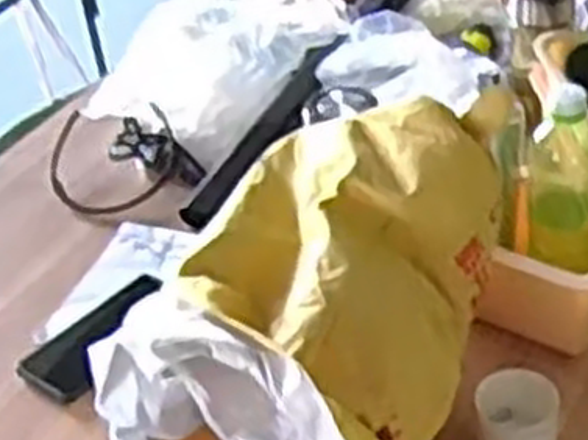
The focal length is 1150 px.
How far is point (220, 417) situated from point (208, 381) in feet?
0.087

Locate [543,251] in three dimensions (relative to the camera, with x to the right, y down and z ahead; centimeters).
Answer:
(21.8, 2.8, 99.9)

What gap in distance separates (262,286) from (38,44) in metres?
1.663

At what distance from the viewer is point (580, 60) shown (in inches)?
46.26

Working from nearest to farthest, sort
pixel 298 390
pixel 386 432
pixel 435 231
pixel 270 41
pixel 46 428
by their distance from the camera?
pixel 298 390, pixel 386 432, pixel 435 231, pixel 46 428, pixel 270 41

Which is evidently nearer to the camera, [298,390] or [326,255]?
[298,390]

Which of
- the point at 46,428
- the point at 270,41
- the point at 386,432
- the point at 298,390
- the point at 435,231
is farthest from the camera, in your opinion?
the point at 270,41

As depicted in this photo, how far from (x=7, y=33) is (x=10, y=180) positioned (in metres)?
1.110

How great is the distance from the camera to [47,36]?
2415 mm

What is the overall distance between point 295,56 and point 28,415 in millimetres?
527

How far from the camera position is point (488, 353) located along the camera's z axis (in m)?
0.987

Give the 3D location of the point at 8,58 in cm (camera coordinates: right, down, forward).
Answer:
(-56.9, -32.1, 236.2)

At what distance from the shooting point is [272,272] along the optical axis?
87.7 centimetres

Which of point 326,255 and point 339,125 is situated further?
point 339,125

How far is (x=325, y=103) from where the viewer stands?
1096mm

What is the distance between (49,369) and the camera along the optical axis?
1070 mm

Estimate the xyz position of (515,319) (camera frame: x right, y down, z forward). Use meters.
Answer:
(0.194, 0.087, 1.001)

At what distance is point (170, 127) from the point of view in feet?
4.290

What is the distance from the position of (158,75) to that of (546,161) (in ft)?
1.758

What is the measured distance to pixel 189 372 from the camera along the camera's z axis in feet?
2.431

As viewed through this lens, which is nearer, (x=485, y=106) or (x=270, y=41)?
(x=485, y=106)

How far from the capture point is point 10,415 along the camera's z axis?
1028 mm

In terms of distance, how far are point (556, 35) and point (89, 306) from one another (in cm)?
54.8
